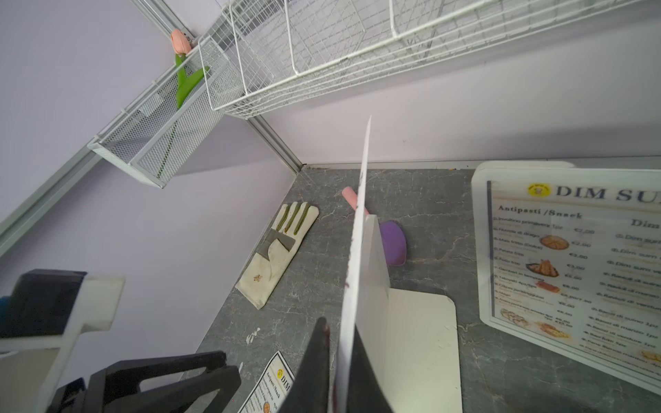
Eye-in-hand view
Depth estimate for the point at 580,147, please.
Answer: 335mm, roughly.
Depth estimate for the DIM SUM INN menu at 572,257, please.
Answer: 180mm, roughly.
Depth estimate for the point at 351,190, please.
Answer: 524mm, roughly.
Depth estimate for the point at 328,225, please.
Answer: 544mm, roughly.
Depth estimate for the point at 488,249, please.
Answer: 224mm, roughly.
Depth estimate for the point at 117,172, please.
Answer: 468mm, roughly.
